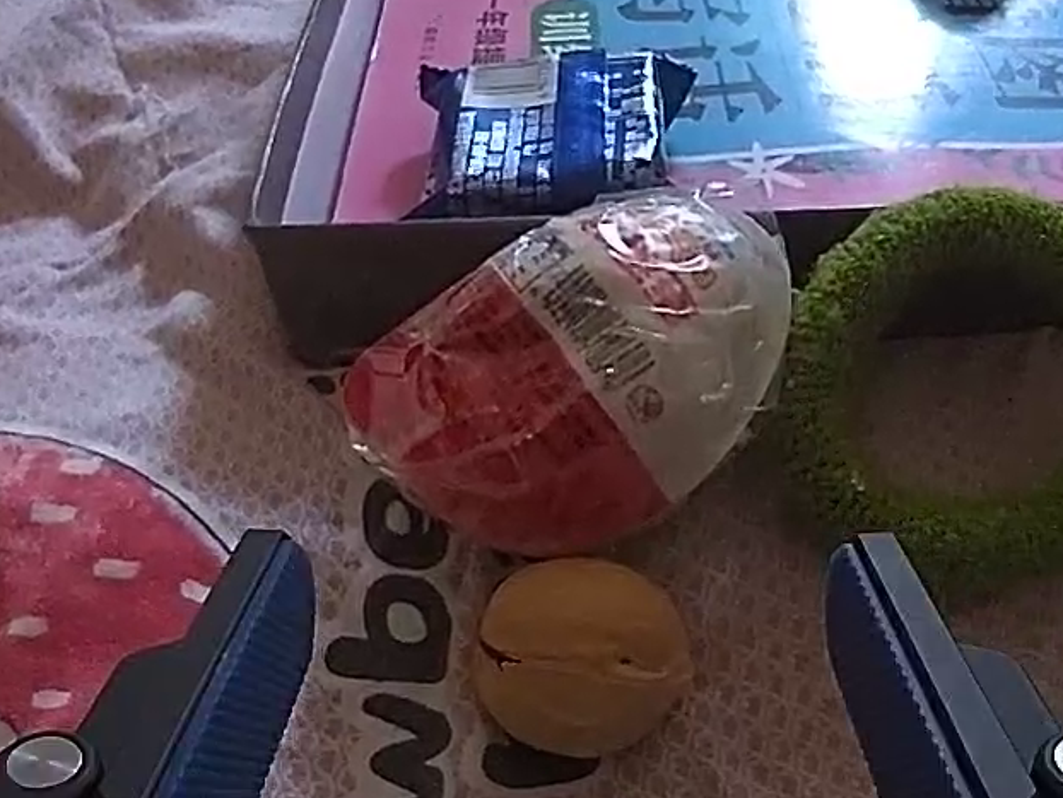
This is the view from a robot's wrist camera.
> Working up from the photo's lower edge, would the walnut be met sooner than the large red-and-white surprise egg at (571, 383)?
yes
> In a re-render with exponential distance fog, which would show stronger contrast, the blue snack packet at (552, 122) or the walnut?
the walnut
